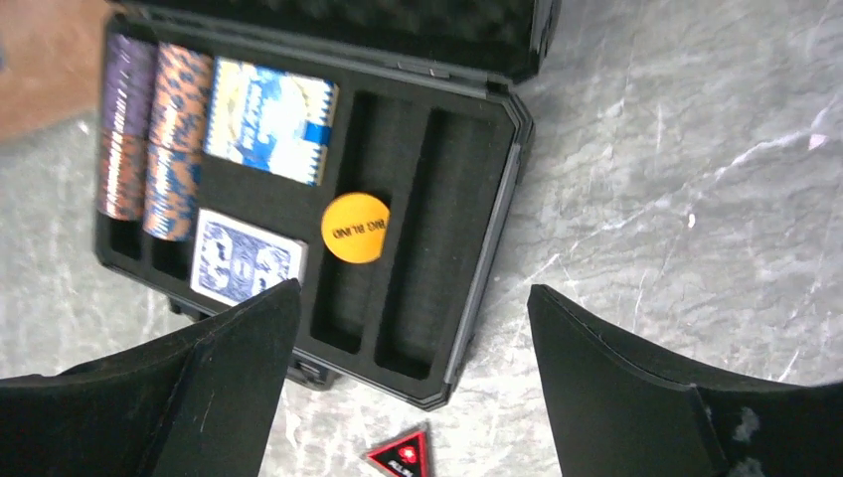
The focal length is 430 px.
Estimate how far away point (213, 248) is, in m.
0.317
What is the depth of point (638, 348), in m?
0.088
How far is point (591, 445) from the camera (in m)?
0.091
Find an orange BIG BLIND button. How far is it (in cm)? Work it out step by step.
Pixel: (355, 218)
Opposite edges: (346, 262), (360, 193)
Size in the image = √((360 − 346)² + (262 − 193)²) = 70 px
True size ≈ 4.8 cm
Distance = focal length × true size ÷ size in the image = 430 × 4.8 ÷ 70 = 29.5 cm
